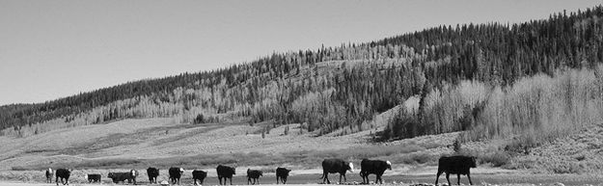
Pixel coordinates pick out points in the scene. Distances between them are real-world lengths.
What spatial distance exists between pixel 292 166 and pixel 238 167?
6.68 meters

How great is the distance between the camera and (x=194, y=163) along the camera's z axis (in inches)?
2995

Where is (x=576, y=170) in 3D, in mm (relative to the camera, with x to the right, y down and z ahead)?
(17761, 4986, 46750)

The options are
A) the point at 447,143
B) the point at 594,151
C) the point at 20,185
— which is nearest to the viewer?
the point at 20,185

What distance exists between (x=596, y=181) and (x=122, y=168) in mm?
51264

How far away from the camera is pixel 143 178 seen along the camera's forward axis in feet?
186

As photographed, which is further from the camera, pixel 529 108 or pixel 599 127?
pixel 529 108

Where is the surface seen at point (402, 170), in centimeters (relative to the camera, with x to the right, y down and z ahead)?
(800, 610, 5716)

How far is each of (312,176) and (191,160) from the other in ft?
98.8

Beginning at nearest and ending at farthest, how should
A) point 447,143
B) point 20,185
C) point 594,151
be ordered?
point 20,185 → point 594,151 → point 447,143

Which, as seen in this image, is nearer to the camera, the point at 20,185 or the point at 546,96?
the point at 20,185

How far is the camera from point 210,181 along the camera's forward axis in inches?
2005

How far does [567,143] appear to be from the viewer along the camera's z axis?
2195 inches

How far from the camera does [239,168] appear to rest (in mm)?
68688

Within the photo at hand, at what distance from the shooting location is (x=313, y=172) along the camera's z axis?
58.3 meters

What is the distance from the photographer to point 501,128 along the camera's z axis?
70.2 m

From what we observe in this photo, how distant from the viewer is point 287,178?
50.6 m

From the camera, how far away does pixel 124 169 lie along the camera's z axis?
73.8m

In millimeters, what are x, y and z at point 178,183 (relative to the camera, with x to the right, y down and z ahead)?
(-7918, 5815, 46406)

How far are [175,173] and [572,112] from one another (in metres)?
38.5

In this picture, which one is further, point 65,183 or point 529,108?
point 529,108

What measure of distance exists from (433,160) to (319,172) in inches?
440

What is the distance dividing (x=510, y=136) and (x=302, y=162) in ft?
64.2
